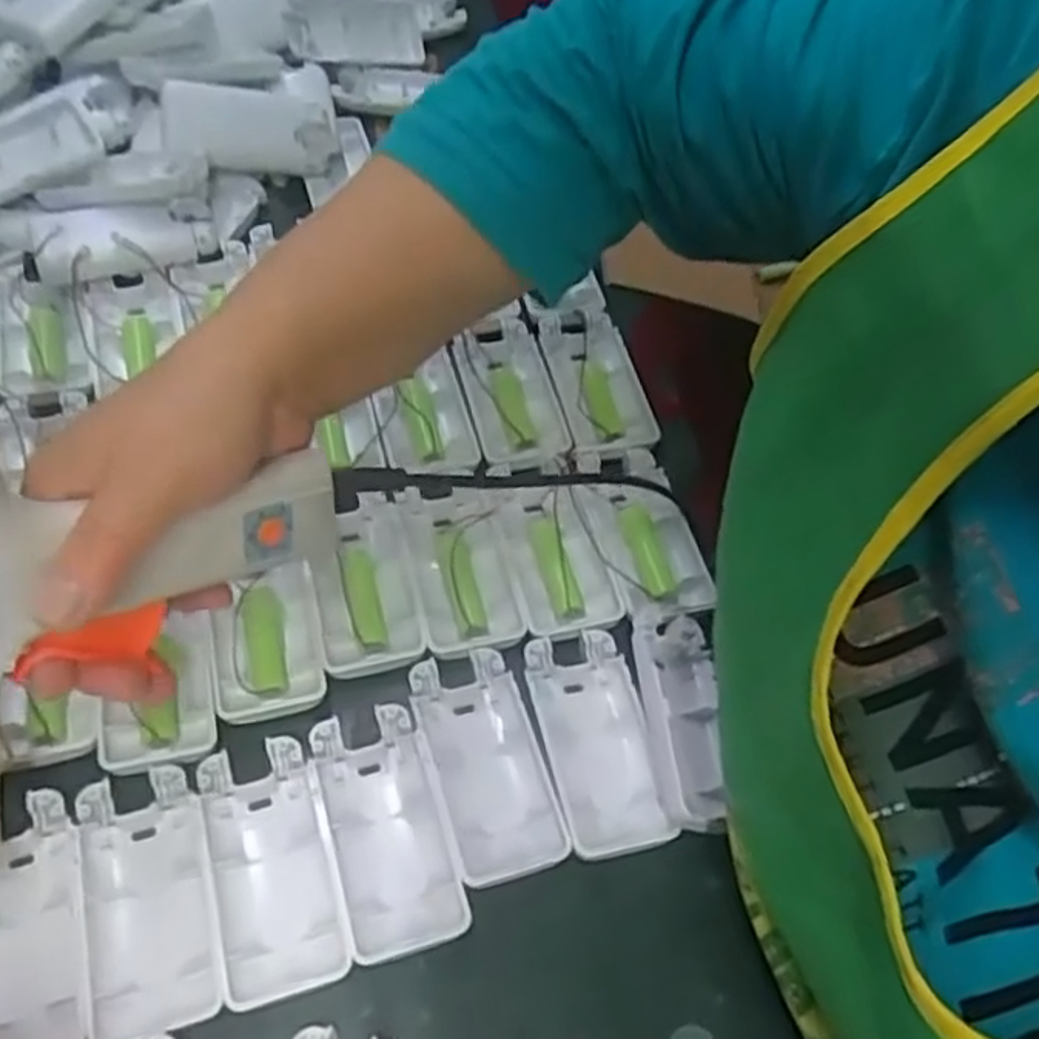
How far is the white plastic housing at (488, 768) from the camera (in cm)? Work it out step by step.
Edges: (430, 659), (502, 882)
Physical span ≈ 9.6 cm
Span in the image = √((502 − 430)² + (882 − 659)²) = 234 px
Focal length ≈ 970 px
Distance from the camera = focal length × physical span ÷ span in the image = 970 × 9.6 ÷ 234 = 39.8 cm
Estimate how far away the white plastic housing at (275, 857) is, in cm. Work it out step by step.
Edges: (269, 738), (304, 992)
Physical span ≈ 9.8 cm
Span in the image = √((304 − 269)² + (992 − 738)²) = 256 px
Distance from the camera = focal length × physical span ÷ span in the image = 970 × 9.8 ÷ 256 = 37.1 cm
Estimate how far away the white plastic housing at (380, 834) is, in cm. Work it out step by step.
Edges: (334, 717), (394, 958)
Physical span ≈ 9.8 cm
Span in the image = √((394 − 334)² + (958 − 717)²) = 248 px
Distance from the camera = focal length × physical span ÷ span in the image = 970 × 9.8 ÷ 248 = 38.3 cm
